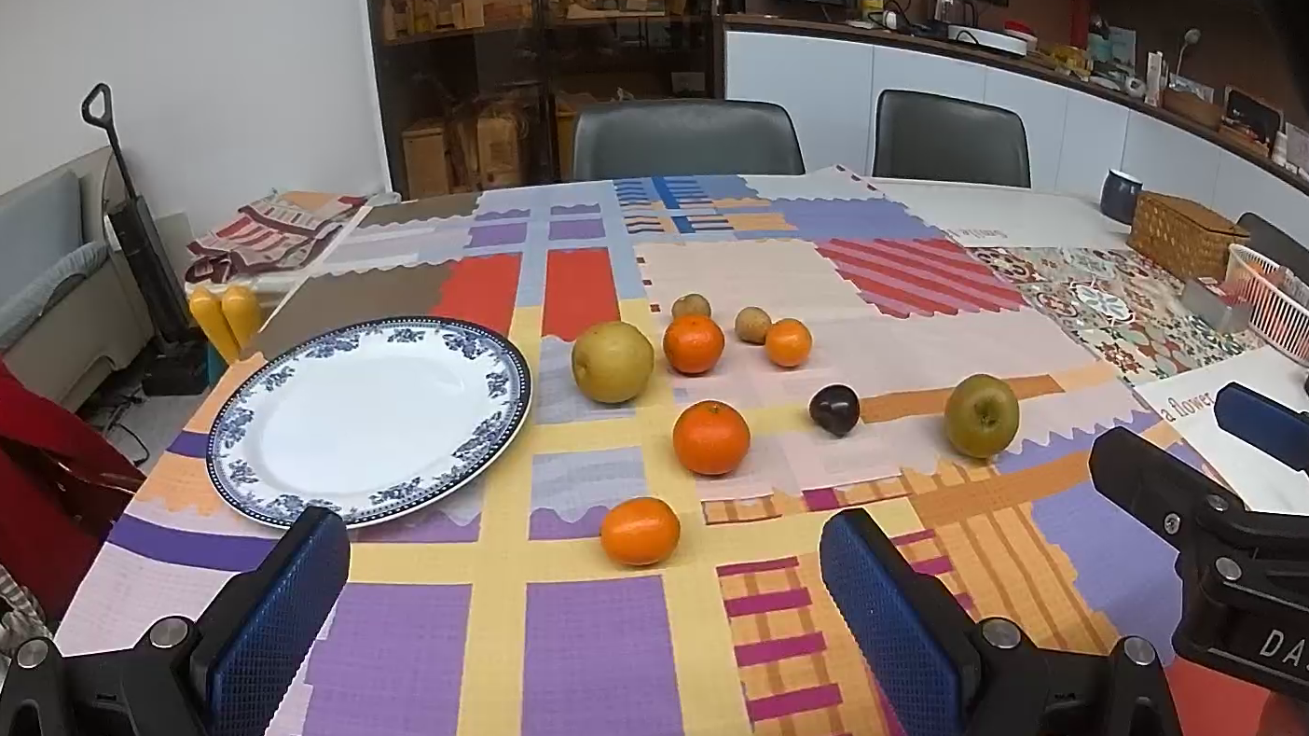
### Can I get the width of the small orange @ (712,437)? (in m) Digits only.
0.038

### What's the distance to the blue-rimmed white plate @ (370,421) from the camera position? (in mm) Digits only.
340

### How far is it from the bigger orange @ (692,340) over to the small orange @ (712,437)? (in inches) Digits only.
3.6

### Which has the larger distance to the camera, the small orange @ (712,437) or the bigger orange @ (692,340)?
bigger orange

